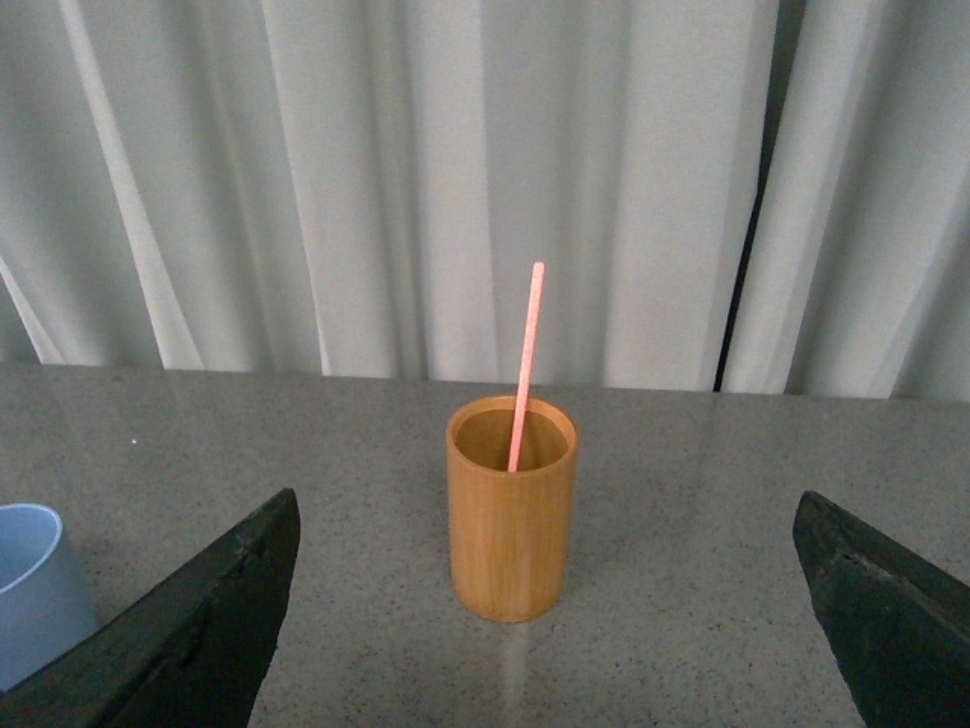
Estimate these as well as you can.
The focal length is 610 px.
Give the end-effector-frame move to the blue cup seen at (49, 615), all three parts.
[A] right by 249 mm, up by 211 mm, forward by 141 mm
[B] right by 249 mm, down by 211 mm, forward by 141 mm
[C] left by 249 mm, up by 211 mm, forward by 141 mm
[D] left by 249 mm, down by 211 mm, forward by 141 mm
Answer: D
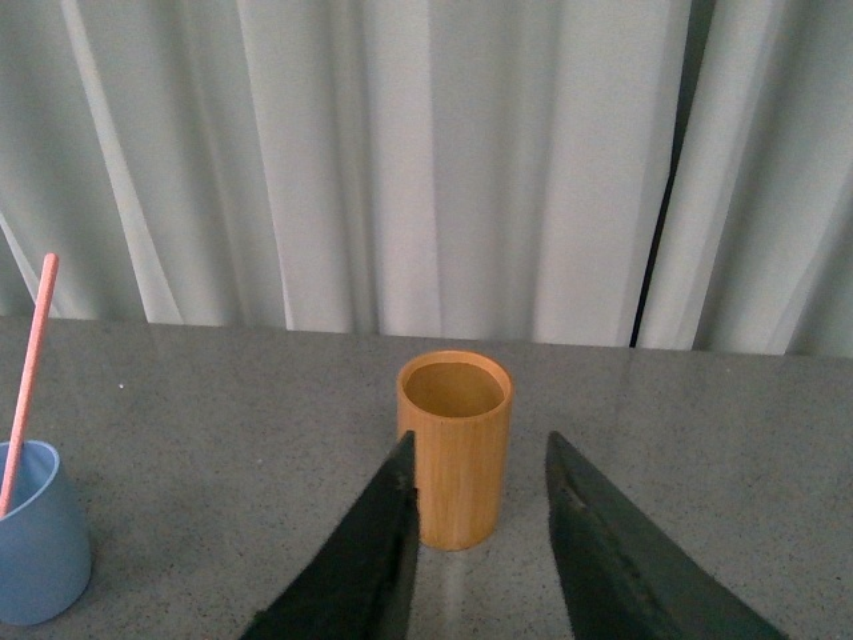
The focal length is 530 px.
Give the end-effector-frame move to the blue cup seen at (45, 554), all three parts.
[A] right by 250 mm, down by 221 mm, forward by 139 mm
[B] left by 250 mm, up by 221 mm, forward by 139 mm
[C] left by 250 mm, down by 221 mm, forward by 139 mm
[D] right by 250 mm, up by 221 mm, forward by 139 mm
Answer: C
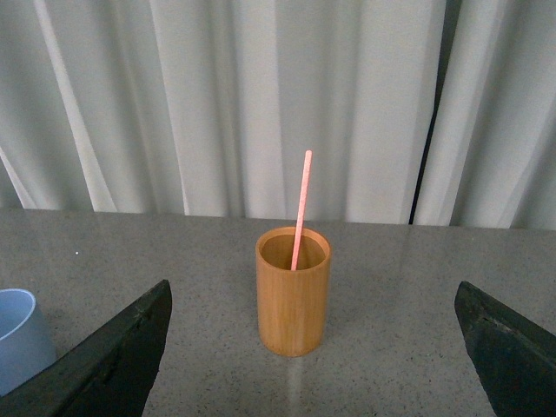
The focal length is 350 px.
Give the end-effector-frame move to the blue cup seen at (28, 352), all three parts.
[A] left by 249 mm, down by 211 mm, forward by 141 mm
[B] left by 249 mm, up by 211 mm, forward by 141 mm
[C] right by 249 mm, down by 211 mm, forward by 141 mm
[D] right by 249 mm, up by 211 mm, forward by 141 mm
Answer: A
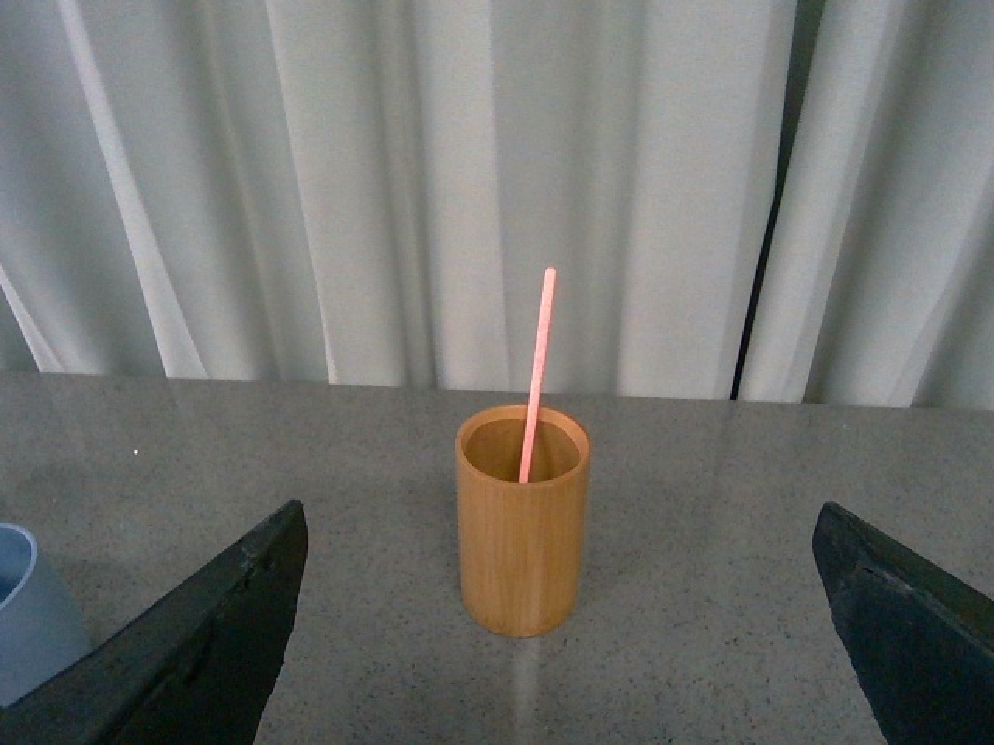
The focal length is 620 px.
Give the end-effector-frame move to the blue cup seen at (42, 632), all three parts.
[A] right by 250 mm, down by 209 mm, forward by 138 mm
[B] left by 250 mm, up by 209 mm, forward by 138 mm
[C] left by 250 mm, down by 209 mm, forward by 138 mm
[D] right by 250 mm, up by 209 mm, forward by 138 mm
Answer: C
